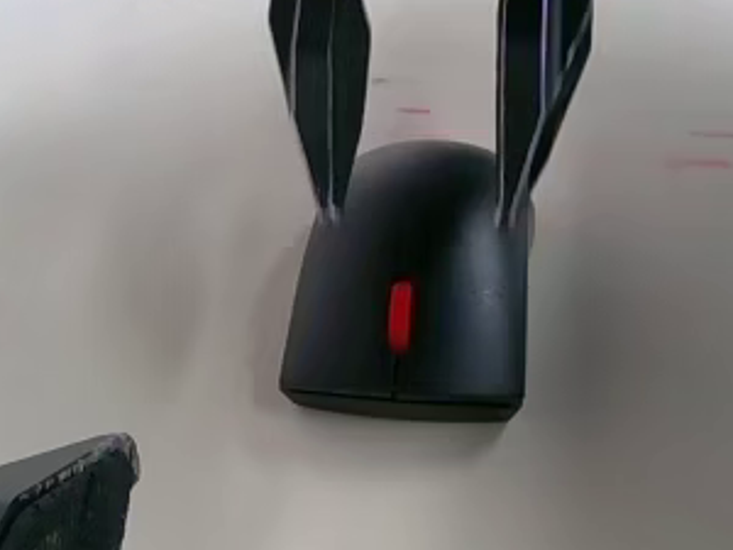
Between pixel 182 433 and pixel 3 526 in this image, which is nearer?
pixel 3 526

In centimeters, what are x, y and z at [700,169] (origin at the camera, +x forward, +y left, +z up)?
(31.1, -10.6, 3.3)

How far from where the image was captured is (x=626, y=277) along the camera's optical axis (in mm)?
269

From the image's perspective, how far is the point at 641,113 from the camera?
1.119 feet

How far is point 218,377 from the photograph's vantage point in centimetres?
24.8

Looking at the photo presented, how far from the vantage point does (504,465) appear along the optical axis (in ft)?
0.712

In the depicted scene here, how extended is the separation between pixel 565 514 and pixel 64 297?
0.157 metres

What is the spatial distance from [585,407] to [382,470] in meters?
0.052

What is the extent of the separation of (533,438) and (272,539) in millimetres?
64

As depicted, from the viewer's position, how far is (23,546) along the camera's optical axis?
0.072m

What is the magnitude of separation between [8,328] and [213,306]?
0.190 ft

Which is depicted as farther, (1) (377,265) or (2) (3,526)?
(1) (377,265)

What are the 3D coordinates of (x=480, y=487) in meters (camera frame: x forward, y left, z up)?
(0.212, -0.025, -0.047)

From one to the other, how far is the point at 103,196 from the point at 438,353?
14.9 cm

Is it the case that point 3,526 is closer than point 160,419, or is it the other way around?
point 3,526

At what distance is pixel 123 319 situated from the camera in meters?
0.270

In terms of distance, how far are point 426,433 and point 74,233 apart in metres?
0.142

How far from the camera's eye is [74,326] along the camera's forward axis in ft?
0.882

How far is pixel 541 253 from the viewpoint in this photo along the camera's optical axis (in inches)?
11.03

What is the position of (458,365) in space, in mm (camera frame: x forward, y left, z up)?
(223, -21, -21)

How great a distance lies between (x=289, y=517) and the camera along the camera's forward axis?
210 mm
